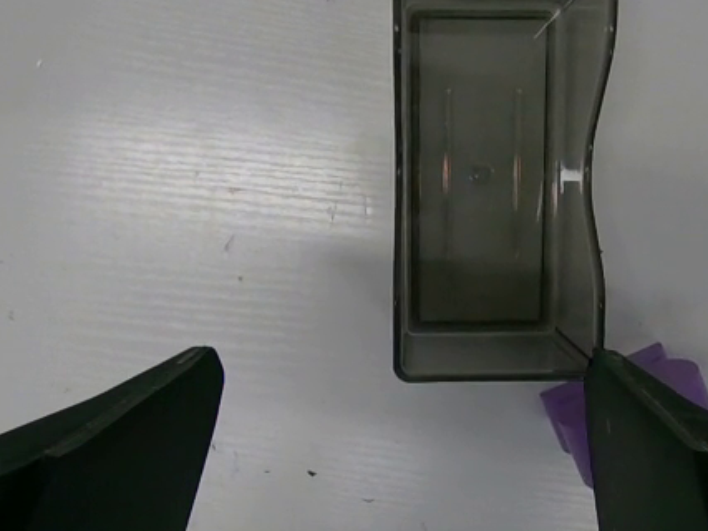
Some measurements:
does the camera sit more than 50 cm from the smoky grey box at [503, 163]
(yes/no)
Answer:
no
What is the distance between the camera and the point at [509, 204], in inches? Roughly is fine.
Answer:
Its depth is about 12 in.
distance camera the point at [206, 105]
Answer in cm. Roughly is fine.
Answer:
30 cm.
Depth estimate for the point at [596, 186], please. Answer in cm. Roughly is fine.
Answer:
The depth is 30 cm.
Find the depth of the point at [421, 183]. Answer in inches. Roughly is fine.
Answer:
Around 12 in.
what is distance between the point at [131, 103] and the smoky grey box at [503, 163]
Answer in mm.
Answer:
They're about 171 mm apart.
